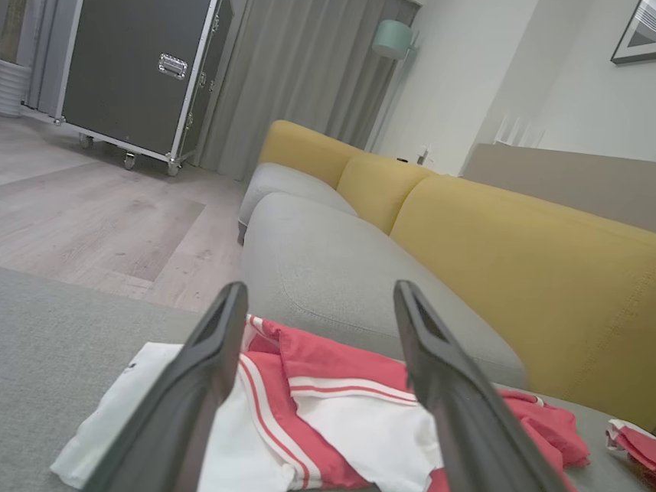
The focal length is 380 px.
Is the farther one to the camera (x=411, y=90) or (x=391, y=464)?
(x=411, y=90)

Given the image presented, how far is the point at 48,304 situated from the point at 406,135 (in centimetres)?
272.1

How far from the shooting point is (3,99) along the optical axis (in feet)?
7.782

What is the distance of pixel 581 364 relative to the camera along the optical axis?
0.727 metres

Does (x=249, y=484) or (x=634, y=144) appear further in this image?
(x=634, y=144)

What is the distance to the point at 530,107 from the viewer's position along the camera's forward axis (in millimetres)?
1887

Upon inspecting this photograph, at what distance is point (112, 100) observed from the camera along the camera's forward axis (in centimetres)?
220.0

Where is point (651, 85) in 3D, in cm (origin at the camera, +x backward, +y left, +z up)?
(-137.0, -117.9, 58.8)

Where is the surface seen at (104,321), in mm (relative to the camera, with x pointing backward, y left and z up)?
(-331, 204, -69)

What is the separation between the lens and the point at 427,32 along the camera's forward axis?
10.005ft

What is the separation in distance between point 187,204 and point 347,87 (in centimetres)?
208.7

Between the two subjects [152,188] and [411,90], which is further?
[411,90]

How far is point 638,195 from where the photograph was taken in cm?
104.7

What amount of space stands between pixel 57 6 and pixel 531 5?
335.5cm

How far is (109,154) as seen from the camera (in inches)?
98.58

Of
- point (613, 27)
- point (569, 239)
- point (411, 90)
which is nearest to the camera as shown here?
point (569, 239)

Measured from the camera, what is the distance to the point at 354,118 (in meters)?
3.588

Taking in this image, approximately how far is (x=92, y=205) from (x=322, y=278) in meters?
1.327

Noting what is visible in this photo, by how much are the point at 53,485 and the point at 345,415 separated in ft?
0.602

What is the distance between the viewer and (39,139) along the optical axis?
7.284ft

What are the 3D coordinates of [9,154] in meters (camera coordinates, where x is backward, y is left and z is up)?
(-1.773, 1.564, 0.455)

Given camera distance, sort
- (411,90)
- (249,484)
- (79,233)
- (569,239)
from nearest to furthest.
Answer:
1. (249,484)
2. (569,239)
3. (79,233)
4. (411,90)

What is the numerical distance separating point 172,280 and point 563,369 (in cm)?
110.9
